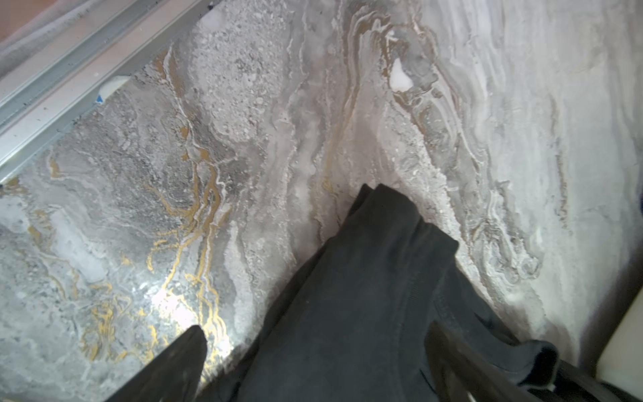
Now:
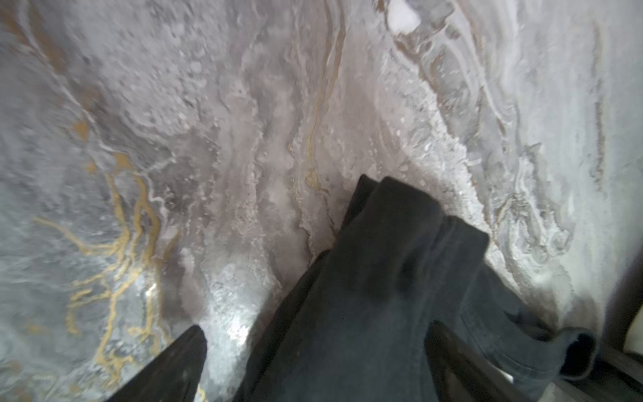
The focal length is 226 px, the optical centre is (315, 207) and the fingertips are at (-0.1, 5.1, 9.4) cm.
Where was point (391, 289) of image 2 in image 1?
[379, 268]
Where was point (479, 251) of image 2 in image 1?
[449, 252]
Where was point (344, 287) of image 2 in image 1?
[345, 259]
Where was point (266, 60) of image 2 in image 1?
[304, 101]
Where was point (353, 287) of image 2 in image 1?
[351, 260]
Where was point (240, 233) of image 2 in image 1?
[272, 216]
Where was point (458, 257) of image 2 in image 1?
[432, 254]
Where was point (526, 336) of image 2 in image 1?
[494, 337]
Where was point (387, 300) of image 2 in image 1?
[375, 277]
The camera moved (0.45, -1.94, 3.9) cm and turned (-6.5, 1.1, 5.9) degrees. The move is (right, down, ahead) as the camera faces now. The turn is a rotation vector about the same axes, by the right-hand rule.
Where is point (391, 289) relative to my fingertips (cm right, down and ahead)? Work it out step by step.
In image 1: (379, 268)
Lens distortion: small
With the camera's turn undone = (379, 268) rotated by (6.5, -1.1, -5.9) degrees = (377, 235)
Shift in y = 235 − 289 = -54 px
Pixels from centre = 235 − 207 = 28 px
Depth = (focal length × move down − pixels from centre × move ahead) / shift = (226 × (-1.94) − 28 × 3.9) / (-54) = (-438.44 − 109.2) / (-54) = -547.64 / (-54) = 10.1 cm
Right of the camera ≈ 3.4 cm
Down from the camera ≈ 3.5 cm
Offset = (right, down, depth) − fingertips = (3.4, 3.5, 10.1) − (-0.1, 5.1, 9.4) = (3.5, -1.6, 0.7) cm
Is that point where the fingertips would close? maybe
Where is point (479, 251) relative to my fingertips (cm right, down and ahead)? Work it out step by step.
In image 1: (449, 252)
Lens distortion: small
With the camera's turn undone = (449, 252) rotated by (6.5, -1.1, -5.9) degrees = (444, 212)
Shift in y = 212 − 251 = -39 px
Pixels from centre = 212 − 207 = 5 px
Depth = (focal length × move down − pixels from centre × move ahead) / shift = (226 × (-1.94) − 5 × 3.9) / (-39) = (-438.44 − 19.5) / (-39) = -457.94 / (-39) = 11.7 cm
Right of the camera ≈ 8.5 cm
Down from the camera ≈ 2.1 cm
Offset = (right, down, depth) − fingertips = (8.5, 2.1, 11.7) − (-0.1, 5.1, 9.4) = (8.6, -3.0, 2.3) cm
Is that point where the fingertips would close? no
